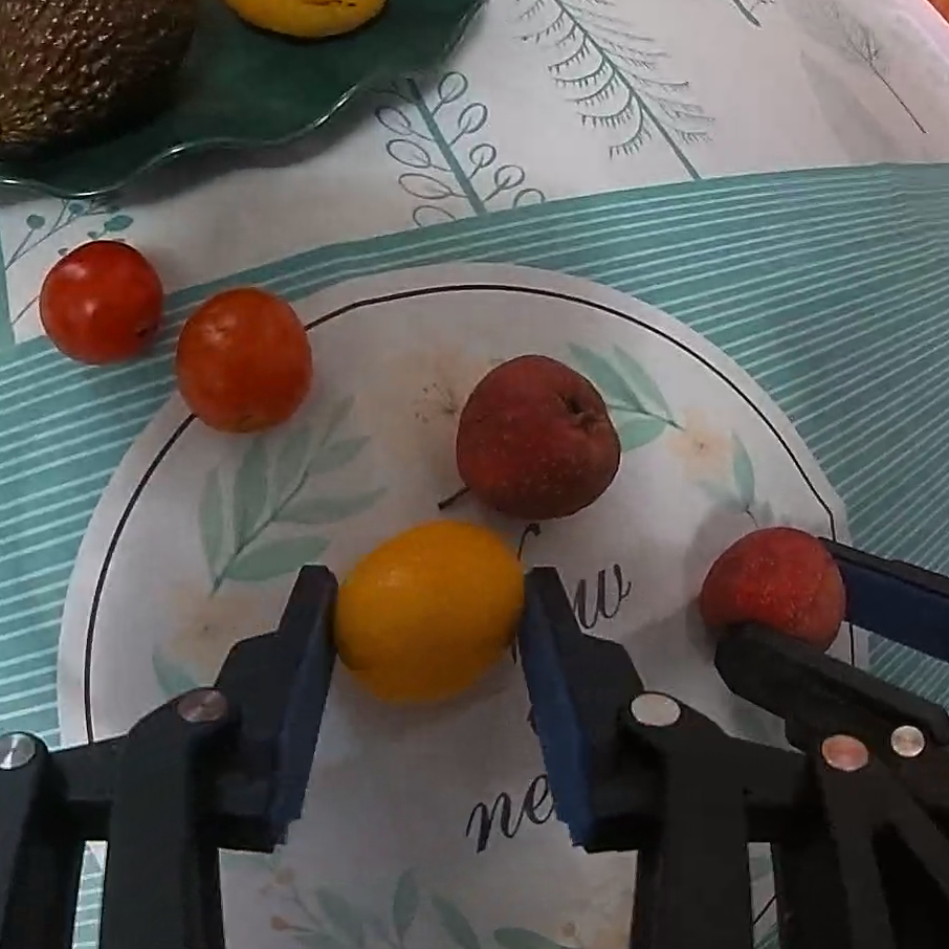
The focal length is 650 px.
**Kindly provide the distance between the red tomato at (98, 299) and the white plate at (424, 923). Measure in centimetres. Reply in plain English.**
The distance of the red tomato at (98, 299) from the white plate at (424, 923) is about 14.9 centimetres.

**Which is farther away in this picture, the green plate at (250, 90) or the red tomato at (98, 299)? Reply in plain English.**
Between the green plate at (250, 90) and the red tomato at (98, 299), the greater distance from the camera belongs to the green plate.

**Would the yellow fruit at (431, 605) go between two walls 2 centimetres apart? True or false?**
false

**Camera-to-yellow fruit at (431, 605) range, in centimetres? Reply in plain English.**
From where the picture was taken, the yellow fruit at (431, 605) is about 10.5 centimetres away.

